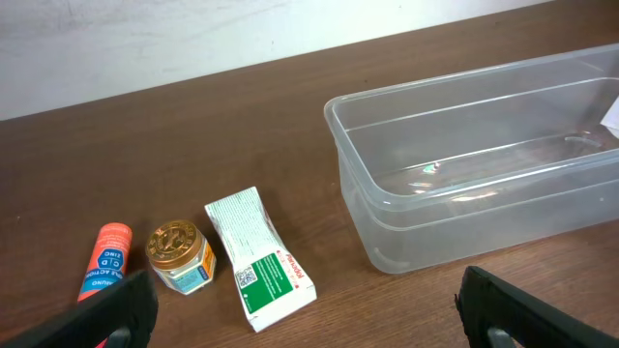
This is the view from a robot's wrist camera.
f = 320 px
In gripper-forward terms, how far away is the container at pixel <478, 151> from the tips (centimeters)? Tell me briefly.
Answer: About 25.3cm.
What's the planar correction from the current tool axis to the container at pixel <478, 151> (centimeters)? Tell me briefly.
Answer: Move 18.6cm right and 5.7cm down.
